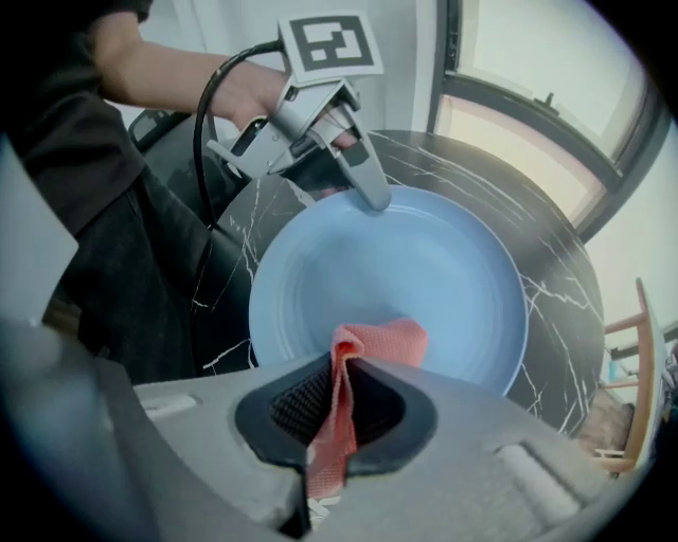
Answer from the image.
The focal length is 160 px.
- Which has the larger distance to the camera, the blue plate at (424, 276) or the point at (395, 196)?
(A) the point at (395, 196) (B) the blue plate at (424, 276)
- (A)
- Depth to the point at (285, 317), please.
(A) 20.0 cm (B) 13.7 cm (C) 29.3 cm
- (B)
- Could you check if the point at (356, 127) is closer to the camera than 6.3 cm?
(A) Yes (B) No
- (B)
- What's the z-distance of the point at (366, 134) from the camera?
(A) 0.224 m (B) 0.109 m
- (B)
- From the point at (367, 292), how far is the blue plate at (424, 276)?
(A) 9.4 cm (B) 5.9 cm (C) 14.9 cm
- (B)
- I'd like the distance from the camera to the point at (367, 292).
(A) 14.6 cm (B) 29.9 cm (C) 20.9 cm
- (A)
